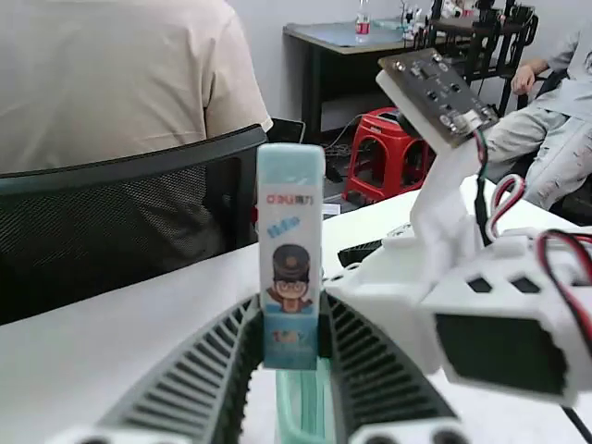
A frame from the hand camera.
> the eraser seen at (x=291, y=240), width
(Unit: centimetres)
1.8 centimetres
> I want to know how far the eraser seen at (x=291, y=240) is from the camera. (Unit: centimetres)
12.0 centimetres
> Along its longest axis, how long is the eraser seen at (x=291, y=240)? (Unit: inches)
2.6 inches
